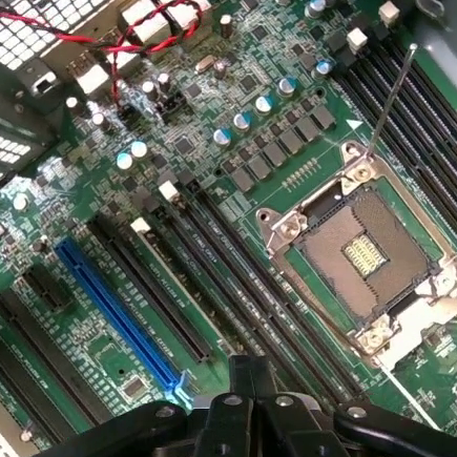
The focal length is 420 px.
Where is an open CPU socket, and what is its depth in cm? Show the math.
Location: (368, 255)
Edge pixels: (306, 303), (425, 209)
Span in the image = sqrt((425 - 306)^2 + (303 - 209)^2) = 152 px
Real span ≈ 7.8 cm
Distance from the camera = focal length * real span / span in the image = 420 * 7.8 / 152 = 21.6 cm
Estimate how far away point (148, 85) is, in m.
0.200
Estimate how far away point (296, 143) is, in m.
0.205
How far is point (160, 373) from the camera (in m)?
0.201
